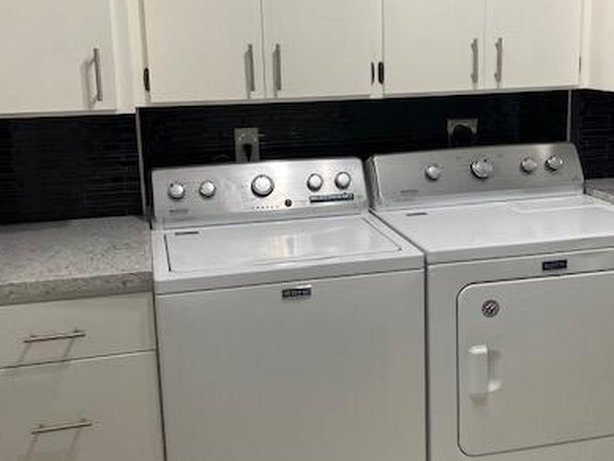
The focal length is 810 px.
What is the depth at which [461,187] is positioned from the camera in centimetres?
264

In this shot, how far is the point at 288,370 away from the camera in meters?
2.07

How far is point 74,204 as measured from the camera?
2.64m

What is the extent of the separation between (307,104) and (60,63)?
0.84 metres

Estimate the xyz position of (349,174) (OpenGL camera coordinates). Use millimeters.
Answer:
(135, 177, -2558)

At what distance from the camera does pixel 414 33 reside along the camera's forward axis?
7.88 ft

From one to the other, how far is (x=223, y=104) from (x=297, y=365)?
3.21ft

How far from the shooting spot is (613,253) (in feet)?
7.13

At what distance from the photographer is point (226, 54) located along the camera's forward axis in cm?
231

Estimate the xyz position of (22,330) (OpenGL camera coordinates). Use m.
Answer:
(-0.69, -0.24, -2.00)

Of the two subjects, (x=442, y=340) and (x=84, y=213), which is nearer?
(x=442, y=340)

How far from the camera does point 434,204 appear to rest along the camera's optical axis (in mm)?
2618

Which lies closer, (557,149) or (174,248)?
(174,248)

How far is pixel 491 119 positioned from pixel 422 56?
0.55m

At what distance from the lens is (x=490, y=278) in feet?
6.95

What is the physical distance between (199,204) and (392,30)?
2.55 feet

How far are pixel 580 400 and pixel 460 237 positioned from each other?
57 centimetres

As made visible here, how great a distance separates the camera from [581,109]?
2840 mm

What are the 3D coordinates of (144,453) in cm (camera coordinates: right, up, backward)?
(-41, -57, -211)

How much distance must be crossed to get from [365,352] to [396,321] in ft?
0.38

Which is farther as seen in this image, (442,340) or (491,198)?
(491,198)
